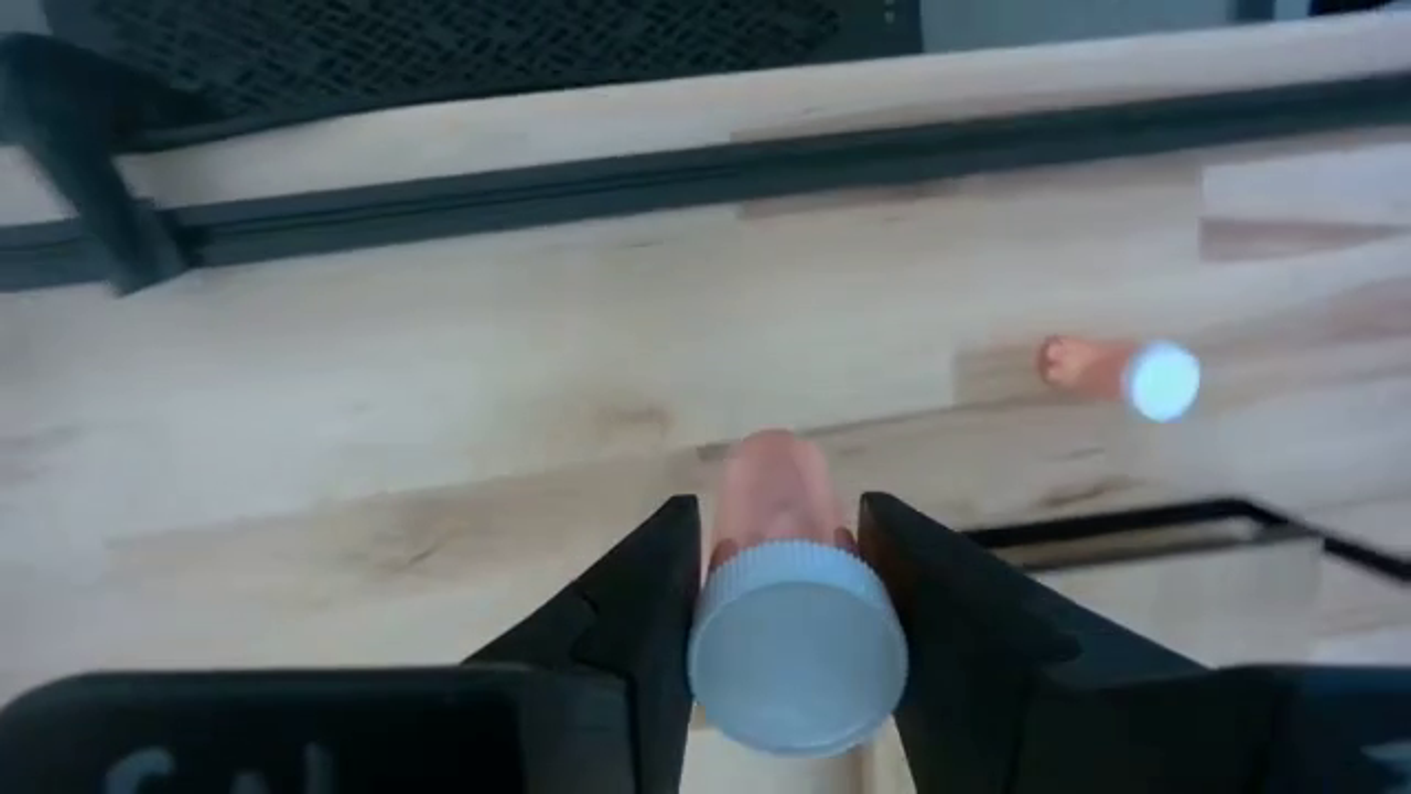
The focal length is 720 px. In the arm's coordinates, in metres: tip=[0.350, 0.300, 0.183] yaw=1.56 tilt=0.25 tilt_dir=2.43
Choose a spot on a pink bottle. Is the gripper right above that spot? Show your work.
Pink bottle: at (777, 508)
Spot straight below the gripper: (778, 528)
Error right in the picture ~ -0.003 m
Error up in the picture ~ 0.006 m
Picture right, in the arm's axes = (cos(yaw), sin(yaw)) = (cos(1.56), sin(1.56)) = (0.011, 1.000)
Picture up, in the arm's axes = (-sin(yaw), cos(yaw)) = (-1.000, 0.011)
Move = error right * picture right + error up * picture up = -0.003 * (0.011, 1.000) + 0.006 * (-1.000, 0.011) = (-0.006, -0.003) m
Goal = tip + move = (0.350, 0.300) + (-0.006, -0.003) = (0.344, 0.297) m
Length of the move = sqrt((-0.006)**2 + (-0.003)**2) = 0.007 m
Lined up (within 0.02 m)? 0.007 < 0.02, so yes
